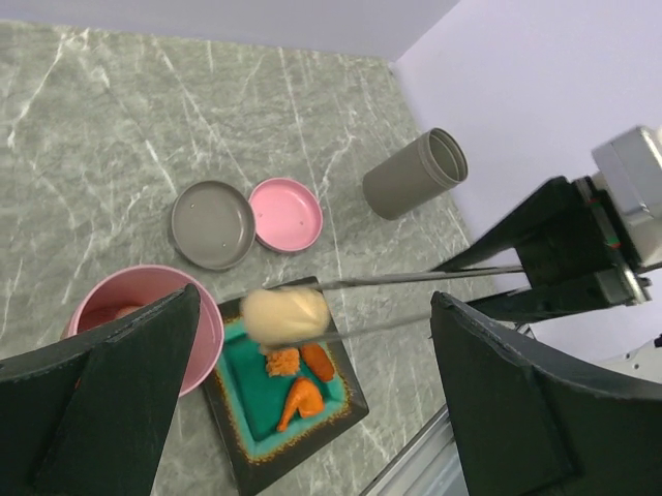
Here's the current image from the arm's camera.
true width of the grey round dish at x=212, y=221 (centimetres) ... 10.6
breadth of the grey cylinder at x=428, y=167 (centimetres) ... 9.8
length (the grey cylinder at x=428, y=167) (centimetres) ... 18.5
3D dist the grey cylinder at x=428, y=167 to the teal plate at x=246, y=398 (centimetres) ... 42.7
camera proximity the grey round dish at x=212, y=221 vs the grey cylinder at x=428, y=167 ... grey round dish
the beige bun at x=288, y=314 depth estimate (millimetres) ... 228
